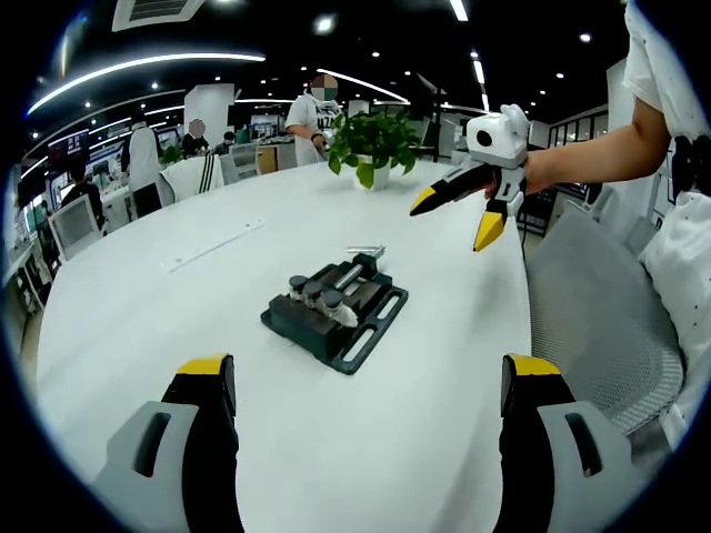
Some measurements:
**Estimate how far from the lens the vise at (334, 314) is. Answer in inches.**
~8.9 in

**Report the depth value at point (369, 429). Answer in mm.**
~163 mm

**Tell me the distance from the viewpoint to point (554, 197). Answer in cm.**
~207.7 cm

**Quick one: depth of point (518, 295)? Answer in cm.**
~32.5 cm

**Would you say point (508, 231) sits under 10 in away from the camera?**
Nope

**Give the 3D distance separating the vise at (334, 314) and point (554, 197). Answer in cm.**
~306.6 cm

